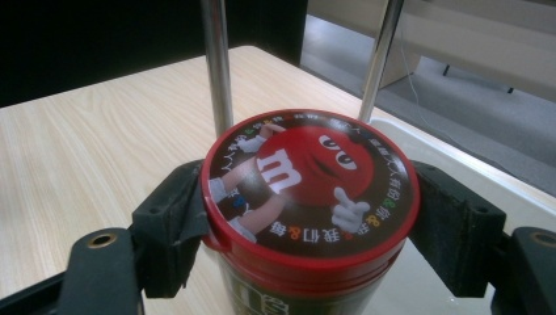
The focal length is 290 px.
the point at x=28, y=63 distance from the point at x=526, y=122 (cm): 231
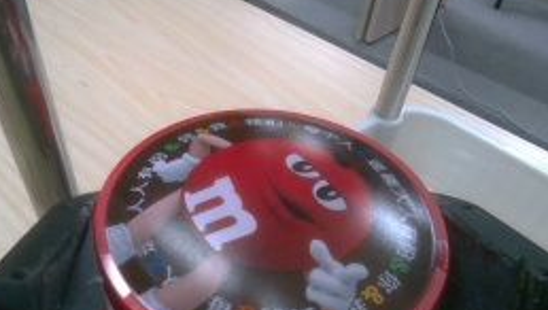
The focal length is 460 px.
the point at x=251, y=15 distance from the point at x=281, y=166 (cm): 41
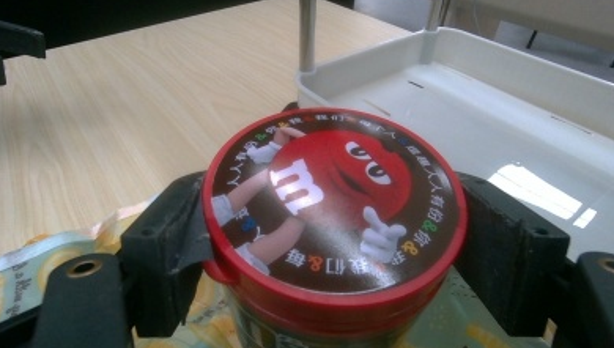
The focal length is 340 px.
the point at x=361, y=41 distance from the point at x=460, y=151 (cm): 30
